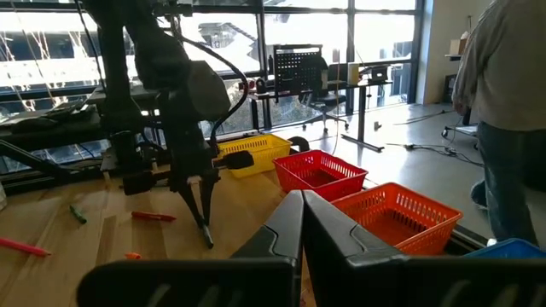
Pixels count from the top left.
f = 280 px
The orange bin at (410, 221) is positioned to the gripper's right.
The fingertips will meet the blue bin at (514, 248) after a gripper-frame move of 0.25 meters to the right, 0.15 meters down and 0.15 meters forward.
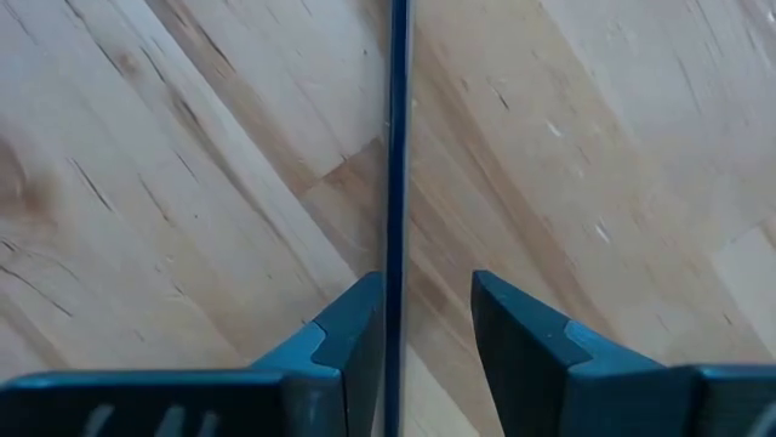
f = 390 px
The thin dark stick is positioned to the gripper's left.
